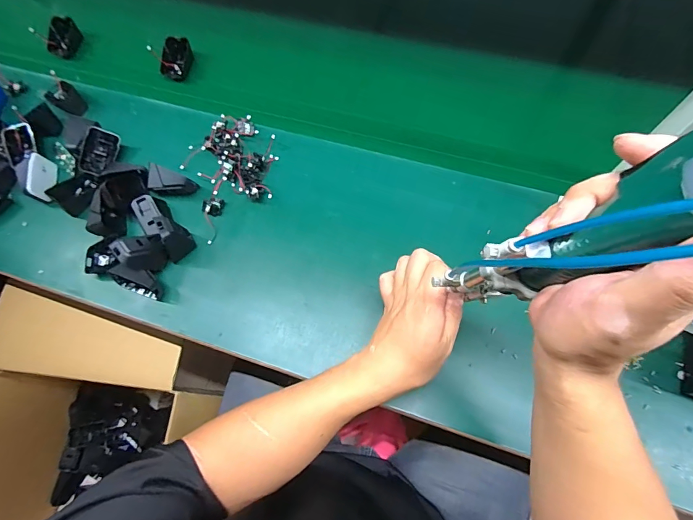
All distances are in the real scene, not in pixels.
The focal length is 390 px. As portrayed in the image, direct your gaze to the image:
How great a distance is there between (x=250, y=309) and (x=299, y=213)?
15.6 cm

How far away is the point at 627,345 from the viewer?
183 mm

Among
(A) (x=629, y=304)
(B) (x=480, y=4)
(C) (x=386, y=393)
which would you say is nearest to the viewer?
(A) (x=629, y=304)

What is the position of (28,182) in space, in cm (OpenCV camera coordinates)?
(-47.1, -11.5, 57.2)

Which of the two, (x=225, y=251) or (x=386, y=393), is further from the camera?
(x=225, y=251)

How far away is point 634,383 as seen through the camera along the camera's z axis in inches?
18.02

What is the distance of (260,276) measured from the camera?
539mm

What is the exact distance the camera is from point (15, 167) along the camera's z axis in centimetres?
58.7

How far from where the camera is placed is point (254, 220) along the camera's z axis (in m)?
0.57

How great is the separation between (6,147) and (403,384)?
0.69 m

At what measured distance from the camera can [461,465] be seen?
568 mm

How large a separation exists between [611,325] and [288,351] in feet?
1.28

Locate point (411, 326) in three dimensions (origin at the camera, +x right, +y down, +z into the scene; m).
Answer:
(0.061, 0.063, 0.367)

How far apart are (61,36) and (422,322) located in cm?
81.2

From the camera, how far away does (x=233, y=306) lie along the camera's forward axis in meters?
0.53

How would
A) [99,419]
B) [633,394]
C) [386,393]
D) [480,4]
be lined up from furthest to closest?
1. [480,4]
2. [99,419]
3. [633,394]
4. [386,393]

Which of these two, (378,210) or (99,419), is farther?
(99,419)

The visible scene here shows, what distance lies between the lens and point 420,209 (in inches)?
21.91

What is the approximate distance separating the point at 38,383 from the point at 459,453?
29.02 inches

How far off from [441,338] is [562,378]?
0.14m

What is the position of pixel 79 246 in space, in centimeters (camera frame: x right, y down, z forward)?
(-38.8, -2.0, 56.3)

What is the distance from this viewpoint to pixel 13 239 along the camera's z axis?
22.37 inches

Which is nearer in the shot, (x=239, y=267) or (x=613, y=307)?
(x=613, y=307)
